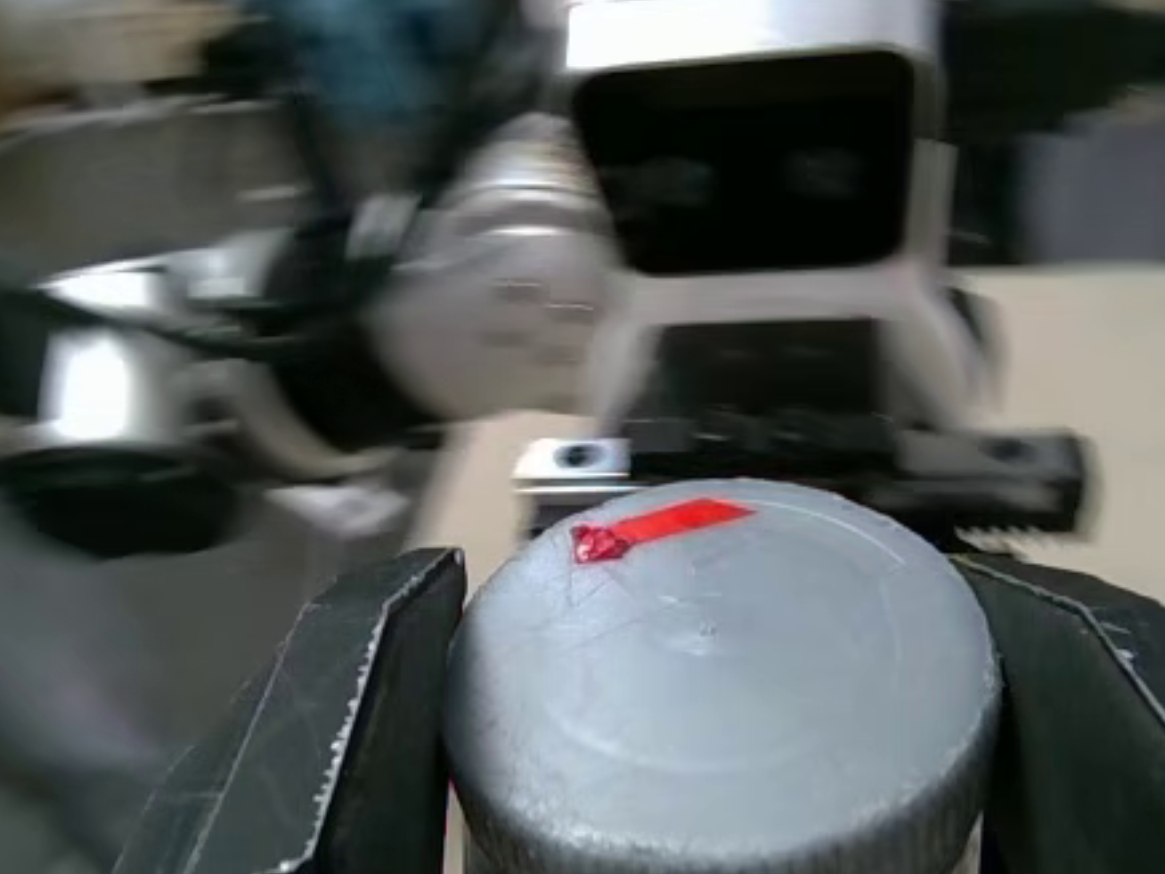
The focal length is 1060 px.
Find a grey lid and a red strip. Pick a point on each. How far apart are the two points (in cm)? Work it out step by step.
Grey lid: at (722, 731), depth ≈ 8.2 cm
Red strip: at (597, 543), depth ≈ 9.6 cm
Difference across the image ≈ 1.7 cm
Depth difference = 9.6 - 8.2 = 1.4 cm
Total distance = sqrt(difference across the image^2 + depth difference^2) = sqrt(1.7^2 + 1.4^2) = 2.2 cm
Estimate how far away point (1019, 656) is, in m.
0.088
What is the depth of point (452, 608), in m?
0.095
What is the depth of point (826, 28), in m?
0.112
